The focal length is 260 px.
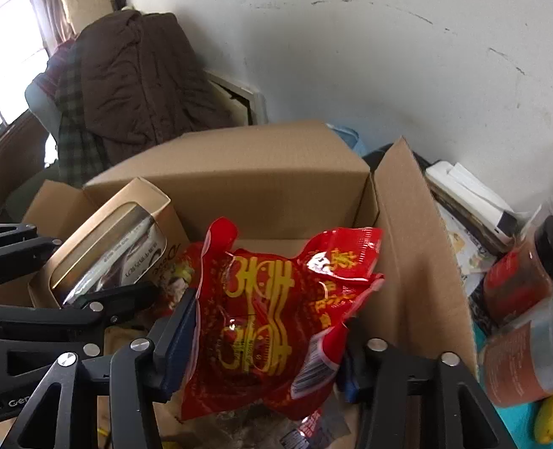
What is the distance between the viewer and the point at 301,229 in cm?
21.8

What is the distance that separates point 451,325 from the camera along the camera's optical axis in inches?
3.10

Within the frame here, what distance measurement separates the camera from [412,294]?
0.109m

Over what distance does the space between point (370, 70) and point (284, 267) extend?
381 mm

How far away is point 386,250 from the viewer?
0.141 meters

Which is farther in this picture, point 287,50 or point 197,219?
point 287,50

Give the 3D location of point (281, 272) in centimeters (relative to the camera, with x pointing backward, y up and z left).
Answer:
(-10.8, -2.0, -0.2)

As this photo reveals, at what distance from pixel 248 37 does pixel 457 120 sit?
1.805 feet

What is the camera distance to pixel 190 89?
0.613 m

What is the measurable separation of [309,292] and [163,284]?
0.090 metres

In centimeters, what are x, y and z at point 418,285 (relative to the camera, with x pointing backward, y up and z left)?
(-10.6, -2.8, -6.6)

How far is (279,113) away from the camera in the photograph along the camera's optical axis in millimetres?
643

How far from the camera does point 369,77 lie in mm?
354

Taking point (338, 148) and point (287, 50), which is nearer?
point (338, 148)

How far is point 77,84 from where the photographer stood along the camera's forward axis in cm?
40.7

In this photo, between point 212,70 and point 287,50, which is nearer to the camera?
point 287,50

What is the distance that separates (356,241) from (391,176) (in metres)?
0.057

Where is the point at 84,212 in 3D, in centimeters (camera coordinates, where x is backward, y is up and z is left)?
(-18.0, 1.0, 16.4)

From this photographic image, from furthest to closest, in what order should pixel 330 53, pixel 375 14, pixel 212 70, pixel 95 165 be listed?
1. pixel 212 70
2. pixel 95 165
3. pixel 330 53
4. pixel 375 14

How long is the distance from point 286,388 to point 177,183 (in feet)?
0.500

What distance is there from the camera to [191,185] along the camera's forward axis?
0.180m

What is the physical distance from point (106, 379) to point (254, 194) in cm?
15.2

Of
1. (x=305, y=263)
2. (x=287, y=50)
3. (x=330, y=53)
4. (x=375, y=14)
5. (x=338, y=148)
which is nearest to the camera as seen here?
(x=305, y=263)
